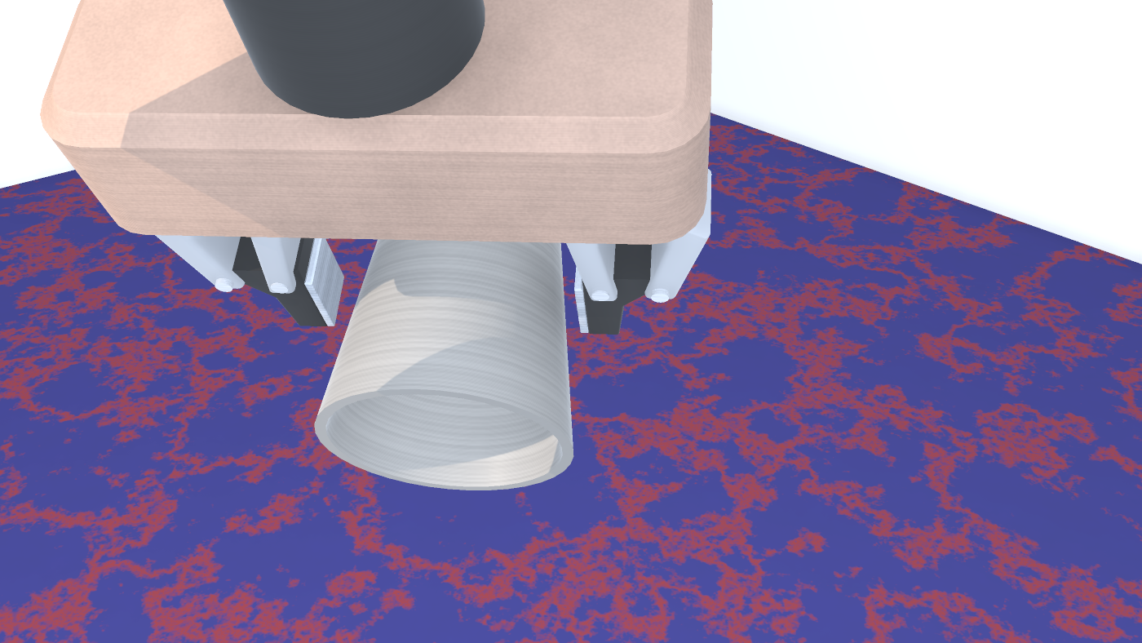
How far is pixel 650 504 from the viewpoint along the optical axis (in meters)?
2.003

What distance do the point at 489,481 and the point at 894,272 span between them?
8.466ft

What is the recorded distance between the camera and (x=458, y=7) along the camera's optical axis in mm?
205

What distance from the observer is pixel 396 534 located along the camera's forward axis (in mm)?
1930

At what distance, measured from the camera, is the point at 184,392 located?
2.296 metres

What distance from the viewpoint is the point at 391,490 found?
6.663 ft

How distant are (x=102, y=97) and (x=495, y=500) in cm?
182.2

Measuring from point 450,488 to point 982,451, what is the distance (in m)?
1.994

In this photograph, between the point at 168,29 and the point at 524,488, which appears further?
the point at 524,488

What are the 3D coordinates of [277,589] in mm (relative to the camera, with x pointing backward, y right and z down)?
(-1813, -466, 426)

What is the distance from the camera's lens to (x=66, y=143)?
0.225m

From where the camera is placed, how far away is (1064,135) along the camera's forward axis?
9.419 feet

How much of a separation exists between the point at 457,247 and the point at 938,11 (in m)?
3.006

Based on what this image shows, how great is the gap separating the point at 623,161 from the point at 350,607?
1673 mm

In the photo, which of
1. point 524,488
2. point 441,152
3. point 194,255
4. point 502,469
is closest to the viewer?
point 441,152

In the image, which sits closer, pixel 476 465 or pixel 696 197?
pixel 696 197

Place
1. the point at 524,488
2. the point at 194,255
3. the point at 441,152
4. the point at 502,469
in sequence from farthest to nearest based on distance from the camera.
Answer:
the point at 524,488 → the point at 502,469 → the point at 194,255 → the point at 441,152

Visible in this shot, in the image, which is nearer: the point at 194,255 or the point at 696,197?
the point at 696,197

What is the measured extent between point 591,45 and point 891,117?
319.2 centimetres

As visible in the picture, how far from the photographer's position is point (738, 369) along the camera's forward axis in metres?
2.391

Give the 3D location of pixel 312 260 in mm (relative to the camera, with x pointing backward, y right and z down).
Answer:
(-303, -69, -16)

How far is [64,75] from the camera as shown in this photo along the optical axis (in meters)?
0.228

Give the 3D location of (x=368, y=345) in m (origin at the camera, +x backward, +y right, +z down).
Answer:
(-0.290, -0.052, 0.006)
